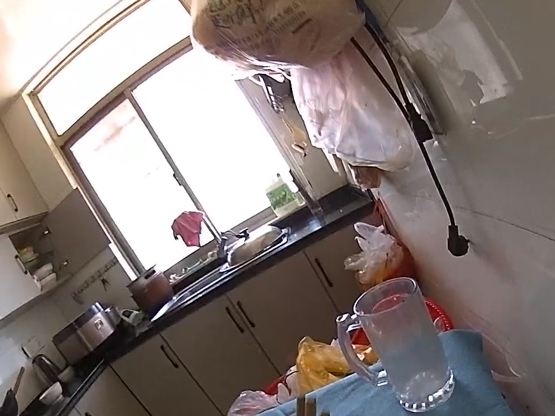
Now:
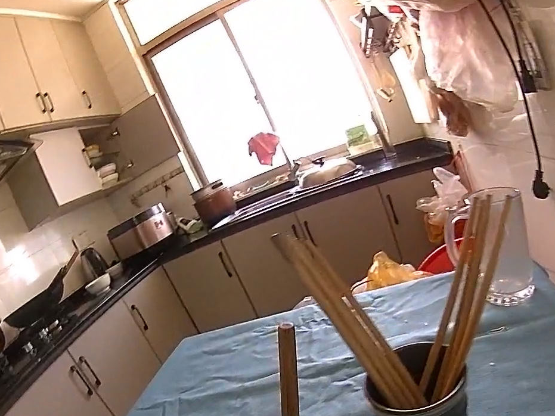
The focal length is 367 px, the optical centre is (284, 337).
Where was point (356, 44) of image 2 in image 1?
[263, 101]
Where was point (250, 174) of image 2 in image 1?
[182, 255]
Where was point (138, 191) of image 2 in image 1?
[78, 288]
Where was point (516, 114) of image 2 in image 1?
[417, 167]
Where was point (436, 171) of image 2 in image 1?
[357, 228]
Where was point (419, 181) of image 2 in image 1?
[345, 237]
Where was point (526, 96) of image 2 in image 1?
[423, 144]
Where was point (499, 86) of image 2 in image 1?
[391, 140]
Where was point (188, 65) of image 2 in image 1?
[105, 152]
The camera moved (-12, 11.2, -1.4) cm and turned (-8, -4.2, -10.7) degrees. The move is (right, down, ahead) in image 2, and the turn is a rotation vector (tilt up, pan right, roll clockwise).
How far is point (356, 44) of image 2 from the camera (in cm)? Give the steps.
Match in image 1: (263, 101)
Lens distortion: too large to triangulate
Estimated depth ≈ 142.9 cm
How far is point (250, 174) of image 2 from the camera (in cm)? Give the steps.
Match in image 1: (182, 255)
Lens distortion: too large to triangulate
Estimated depth ≈ 203.2 cm
